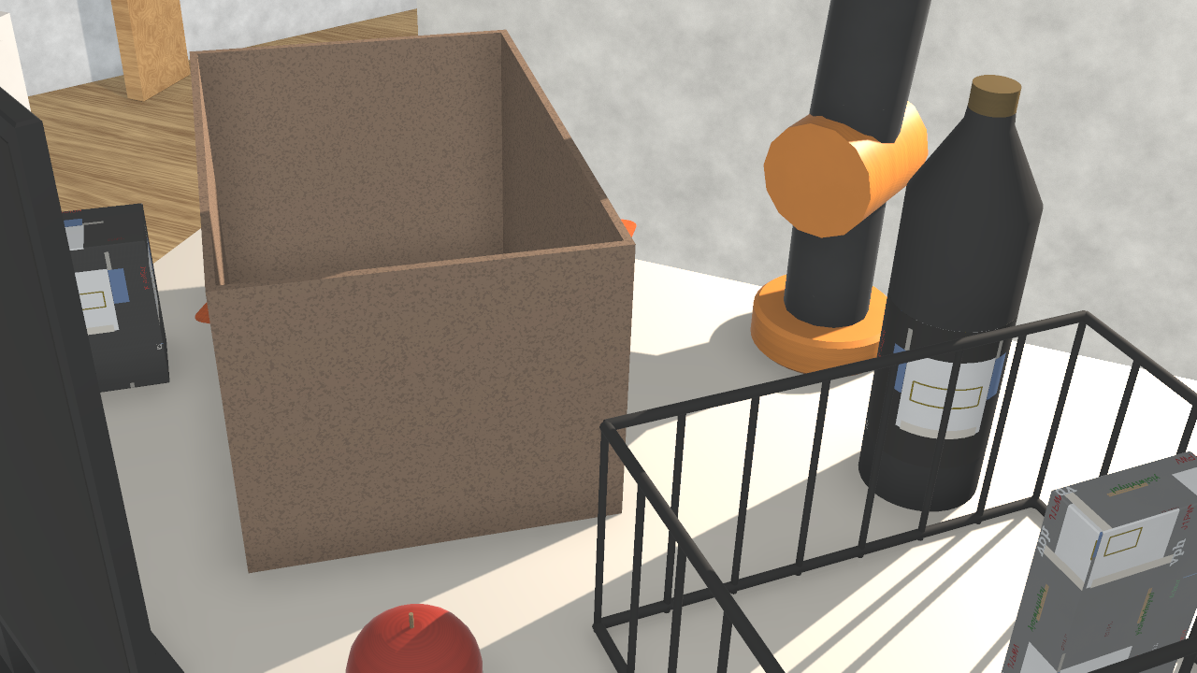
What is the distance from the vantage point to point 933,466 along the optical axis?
911mm

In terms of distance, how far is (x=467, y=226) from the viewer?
1232 mm

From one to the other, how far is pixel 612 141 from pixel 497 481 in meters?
0.792

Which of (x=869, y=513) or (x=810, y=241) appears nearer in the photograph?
(x=869, y=513)

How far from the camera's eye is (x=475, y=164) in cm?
120.0

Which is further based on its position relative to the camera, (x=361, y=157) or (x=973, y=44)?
(x=973, y=44)

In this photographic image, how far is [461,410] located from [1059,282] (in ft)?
2.905

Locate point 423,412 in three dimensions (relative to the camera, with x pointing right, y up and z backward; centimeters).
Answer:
(-11.3, -4.9, -86.7)

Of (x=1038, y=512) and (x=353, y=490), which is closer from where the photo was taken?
(x=353, y=490)

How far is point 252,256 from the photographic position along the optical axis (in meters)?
1.190

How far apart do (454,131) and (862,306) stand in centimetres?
38.3

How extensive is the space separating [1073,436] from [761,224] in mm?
621

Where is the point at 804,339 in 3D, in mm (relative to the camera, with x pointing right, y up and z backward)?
(168, -3, -1097)

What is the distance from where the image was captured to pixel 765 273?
164.4 centimetres

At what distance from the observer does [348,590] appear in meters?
0.890

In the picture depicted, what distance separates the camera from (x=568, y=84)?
1611 millimetres

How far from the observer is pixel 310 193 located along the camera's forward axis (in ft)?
3.848
